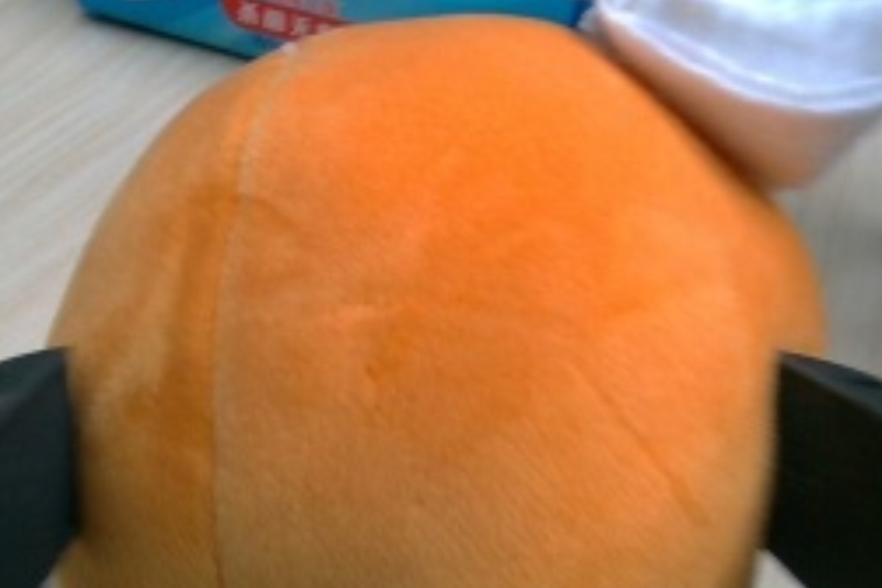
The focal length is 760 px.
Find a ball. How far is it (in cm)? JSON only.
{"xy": [425, 386], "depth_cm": 7.0}
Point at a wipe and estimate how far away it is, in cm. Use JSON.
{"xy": [775, 47], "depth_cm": 9.3}
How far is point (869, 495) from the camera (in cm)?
7.2
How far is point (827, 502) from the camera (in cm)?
7.7
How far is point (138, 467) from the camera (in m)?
0.076
